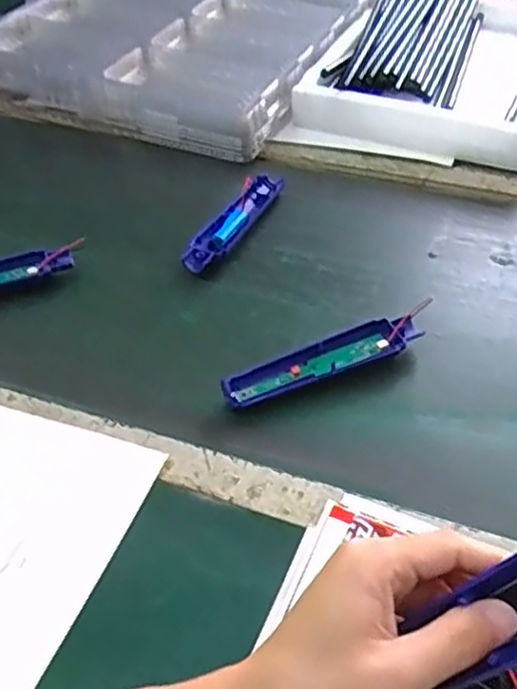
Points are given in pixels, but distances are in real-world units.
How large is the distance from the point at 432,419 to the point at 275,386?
0.421 feet

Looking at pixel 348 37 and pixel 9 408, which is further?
pixel 348 37

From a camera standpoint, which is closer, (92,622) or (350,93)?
(92,622)

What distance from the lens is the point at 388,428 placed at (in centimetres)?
54.5

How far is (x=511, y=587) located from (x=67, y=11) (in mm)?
1000

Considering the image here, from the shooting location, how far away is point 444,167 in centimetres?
77.6

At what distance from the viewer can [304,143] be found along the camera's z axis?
83.0 centimetres

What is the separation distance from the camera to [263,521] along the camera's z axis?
1.552 ft

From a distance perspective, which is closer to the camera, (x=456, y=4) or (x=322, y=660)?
(x=322, y=660)

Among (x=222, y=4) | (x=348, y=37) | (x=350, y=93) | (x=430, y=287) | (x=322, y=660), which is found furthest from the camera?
(x=222, y=4)

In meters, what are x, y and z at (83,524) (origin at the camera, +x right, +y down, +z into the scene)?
(-0.118, 0.121, 0.466)

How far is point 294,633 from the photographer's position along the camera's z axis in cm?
28.0

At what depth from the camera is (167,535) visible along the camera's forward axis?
46.7 cm

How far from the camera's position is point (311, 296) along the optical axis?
0.63m

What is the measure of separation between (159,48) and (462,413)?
640 millimetres

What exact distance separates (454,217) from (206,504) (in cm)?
42.1

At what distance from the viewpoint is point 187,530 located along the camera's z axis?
46.9cm

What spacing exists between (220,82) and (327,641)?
73.8 centimetres

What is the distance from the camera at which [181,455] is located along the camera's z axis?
1.692 feet

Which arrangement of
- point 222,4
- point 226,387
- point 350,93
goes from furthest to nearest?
point 222,4 > point 350,93 > point 226,387

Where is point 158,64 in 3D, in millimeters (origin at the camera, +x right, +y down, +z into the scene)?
(-125, -350, 896)

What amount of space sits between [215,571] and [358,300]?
0.915 feet

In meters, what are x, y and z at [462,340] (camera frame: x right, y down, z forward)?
(0.174, -0.003, 0.588)
